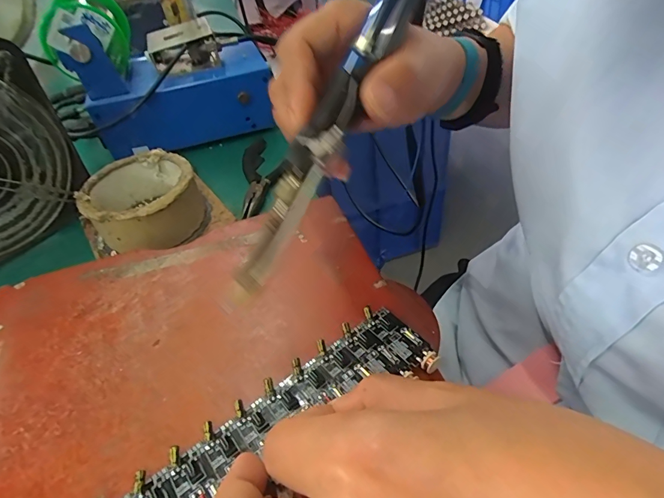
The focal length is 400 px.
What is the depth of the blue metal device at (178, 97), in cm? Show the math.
Edges: (83, 85), (270, 71)
True span ≈ 19.3 cm
Apparent span = √((270 − 83)² + (85 − 71)²) = 188 px
Distance from the camera = focal length × true span / apparent span = 400 × 19.3 / 188 = 41.1 cm
